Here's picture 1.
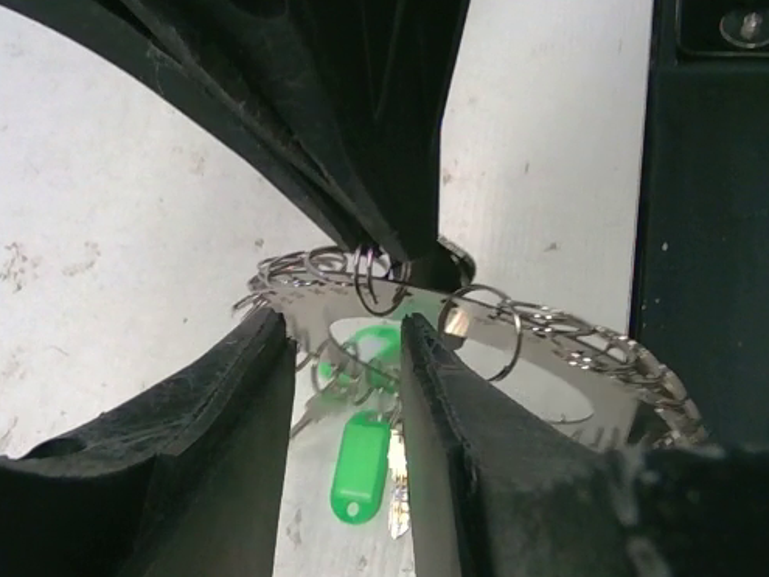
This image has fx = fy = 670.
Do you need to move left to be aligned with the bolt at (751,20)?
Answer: No
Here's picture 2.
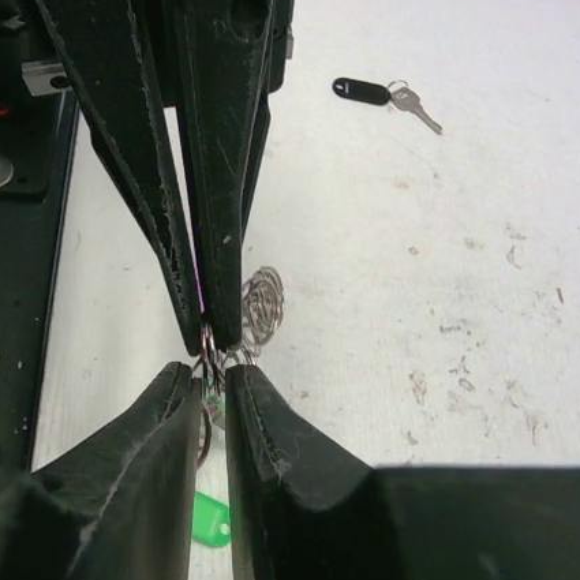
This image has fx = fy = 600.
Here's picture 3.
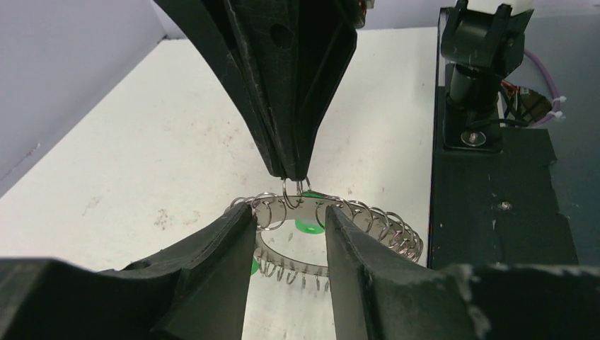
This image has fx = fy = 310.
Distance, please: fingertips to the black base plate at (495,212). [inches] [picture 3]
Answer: 11.9 inches
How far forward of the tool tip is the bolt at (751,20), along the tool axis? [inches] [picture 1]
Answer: 9.7 inches
